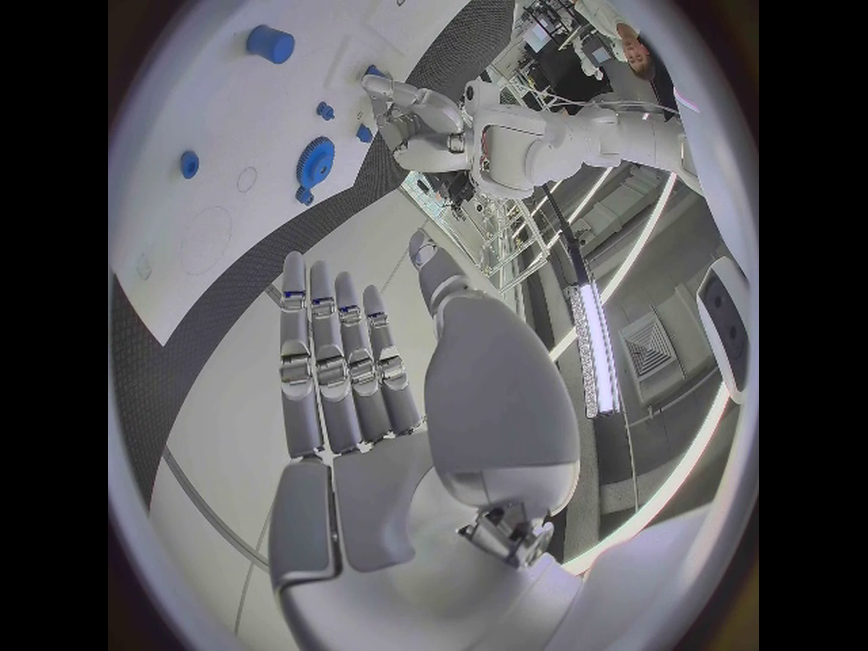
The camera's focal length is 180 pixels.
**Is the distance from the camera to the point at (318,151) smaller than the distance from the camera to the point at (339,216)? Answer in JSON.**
{"result": true}

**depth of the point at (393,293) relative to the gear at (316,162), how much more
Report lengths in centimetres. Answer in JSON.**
{"result_cm": 120}

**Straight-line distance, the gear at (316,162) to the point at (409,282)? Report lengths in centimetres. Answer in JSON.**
{"result_cm": 128}

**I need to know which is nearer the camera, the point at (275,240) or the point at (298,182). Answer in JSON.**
{"result": "point at (298,182)"}

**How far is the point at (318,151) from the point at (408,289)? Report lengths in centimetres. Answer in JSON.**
{"result_cm": 127}

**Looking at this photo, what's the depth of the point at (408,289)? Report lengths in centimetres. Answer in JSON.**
{"result_cm": 143}

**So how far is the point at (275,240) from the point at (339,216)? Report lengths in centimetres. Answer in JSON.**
{"result_cm": 21}

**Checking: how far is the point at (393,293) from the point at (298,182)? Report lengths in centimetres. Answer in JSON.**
{"result_cm": 119}

